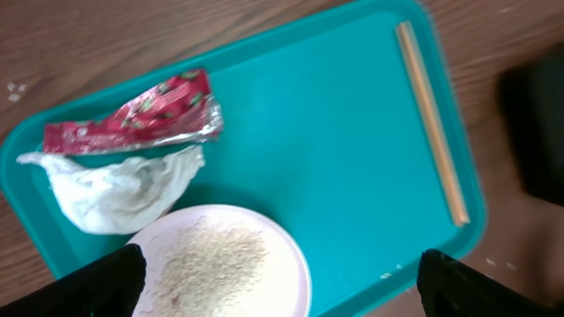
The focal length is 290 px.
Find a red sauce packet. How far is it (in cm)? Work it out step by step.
Location: (171, 115)
Opposite edges: (70, 153), (214, 99)
Size in the image = √((214 − 70)² + (153 − 99)²) = 154 px
True size ≈ 11.7 cm
Depth = focal length × true size / size in the image = 290 × 11.7 / 154 = 22.0 cm
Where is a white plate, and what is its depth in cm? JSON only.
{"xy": [153, 238], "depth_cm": 24.7}
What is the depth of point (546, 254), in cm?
38.7
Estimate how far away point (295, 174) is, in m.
0.288
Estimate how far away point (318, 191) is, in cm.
29.5
